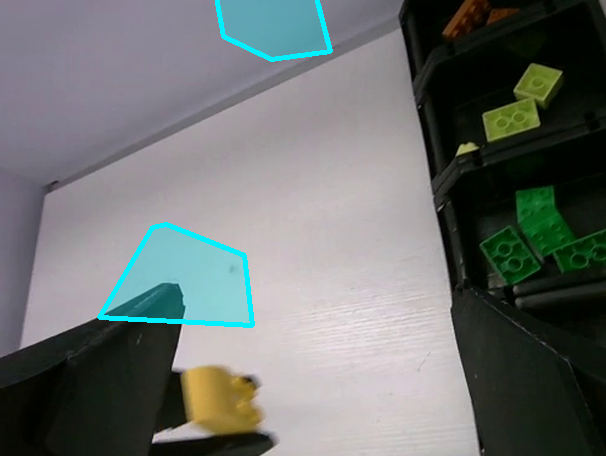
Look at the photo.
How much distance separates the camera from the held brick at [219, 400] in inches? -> approximately 9.9 in
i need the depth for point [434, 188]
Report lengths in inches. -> approximately 18.0 in
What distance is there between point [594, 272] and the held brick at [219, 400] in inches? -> approximately 10.3 in
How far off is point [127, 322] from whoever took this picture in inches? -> approximately 4.4 in
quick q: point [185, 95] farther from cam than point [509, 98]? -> yes
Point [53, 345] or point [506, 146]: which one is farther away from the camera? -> point [506, 146]
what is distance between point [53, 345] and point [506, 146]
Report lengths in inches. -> approximately 14.7 in
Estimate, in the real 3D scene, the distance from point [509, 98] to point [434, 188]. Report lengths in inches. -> approximately 5.0 in
